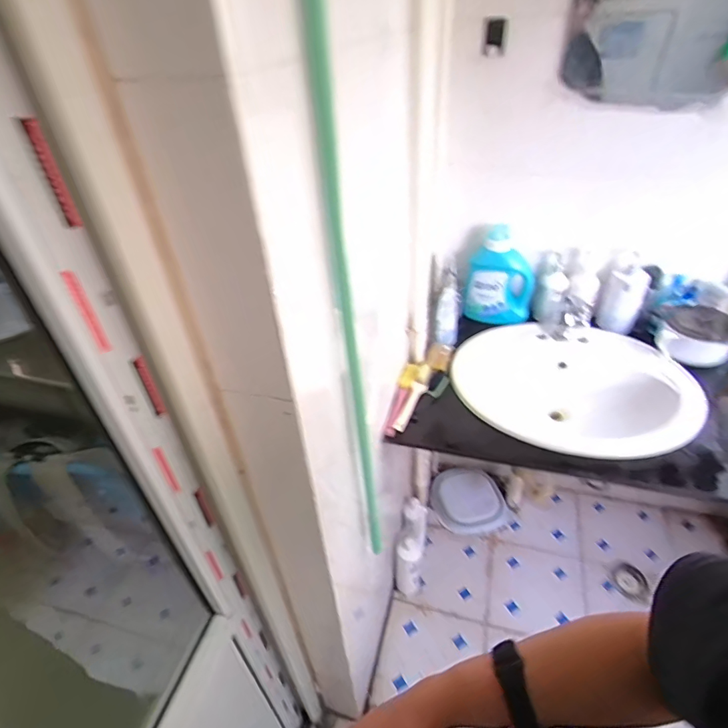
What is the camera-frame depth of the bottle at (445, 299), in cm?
120.3
